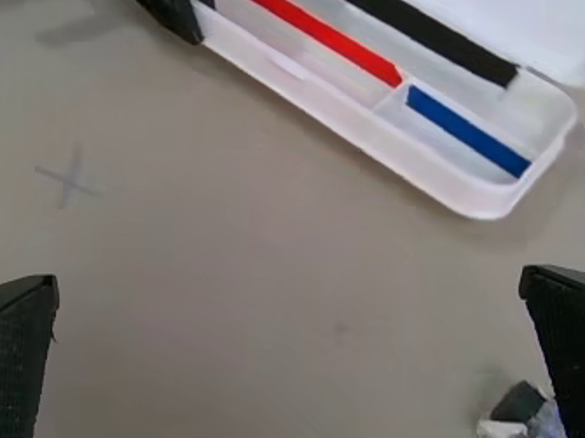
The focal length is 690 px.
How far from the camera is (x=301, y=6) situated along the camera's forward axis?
0.324 metres

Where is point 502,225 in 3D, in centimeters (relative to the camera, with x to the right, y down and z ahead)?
(8.0, 0.3, 27.0)

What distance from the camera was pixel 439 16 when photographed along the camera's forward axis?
1.058 feet

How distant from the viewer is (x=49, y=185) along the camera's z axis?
0.754 ft

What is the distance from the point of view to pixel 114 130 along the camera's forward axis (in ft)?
0.837

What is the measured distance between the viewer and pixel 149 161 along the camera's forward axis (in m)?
0.249

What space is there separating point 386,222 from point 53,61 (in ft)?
0.481

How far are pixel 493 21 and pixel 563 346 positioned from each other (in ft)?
0.817

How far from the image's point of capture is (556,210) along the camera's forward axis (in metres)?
0.284

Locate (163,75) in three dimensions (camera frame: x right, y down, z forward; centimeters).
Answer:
(-5.3, -5.9, 28.3)

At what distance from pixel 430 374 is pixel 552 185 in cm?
12.1

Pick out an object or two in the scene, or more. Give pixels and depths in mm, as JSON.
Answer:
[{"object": "faint pencilled cross", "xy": [70, 178], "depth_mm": 234}]

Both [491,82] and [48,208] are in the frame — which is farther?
[491,82]

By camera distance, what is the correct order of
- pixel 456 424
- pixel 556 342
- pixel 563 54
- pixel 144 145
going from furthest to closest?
pixel 563 54 → pixel 144 145 → pixel 456 424 → pixel 556 342

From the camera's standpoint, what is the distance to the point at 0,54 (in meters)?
0.268

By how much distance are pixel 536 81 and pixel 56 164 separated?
20.8 cm

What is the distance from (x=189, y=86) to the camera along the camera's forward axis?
0.282 meters

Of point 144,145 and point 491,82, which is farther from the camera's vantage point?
point 491,82
